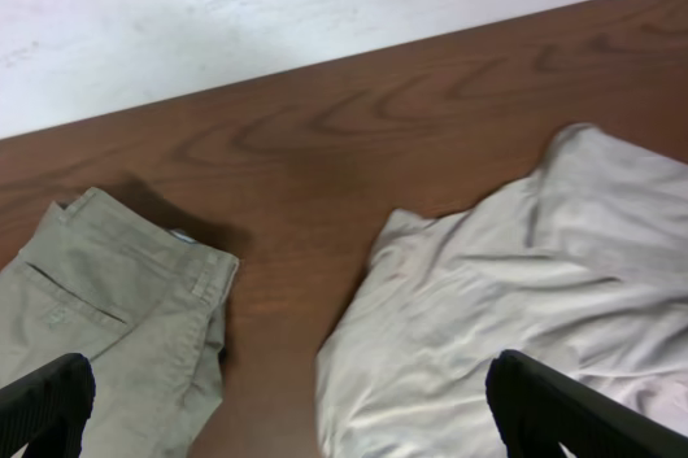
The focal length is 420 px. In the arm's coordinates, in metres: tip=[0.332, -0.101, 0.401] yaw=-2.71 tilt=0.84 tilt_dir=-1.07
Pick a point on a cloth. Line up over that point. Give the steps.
Cloth: at (108, 293)
Spot straight below the gripper: (314, 389)
Error right in the image ≈ -0.202 m
Error up in the image ≈ 0.085 m
Image right, in the arm's axes = (cos(yaw), sin(yaw)) = (cos(-2.71), sin(-2.71)) = (-0.908, -0.418)
Image up, in the arm's axes = (-sin(yaw), cos(yaw)) = (0.418, -0.908)
Move = error right · image right + error up · image up = -0.202 · (-0.908, -0.418) + 0.085 · (0.418, -0.908) = (0.219, 0.007) m
Goal = tip + move = (0.332, -0.101) + (0.219, 0.007) = (0.551, -0.094) m
Distance to move = √(0.219² + 0.007²) = 0.219 m
Lined up already (within 0.02 m)? 0.219 ≥ 0.02, so no
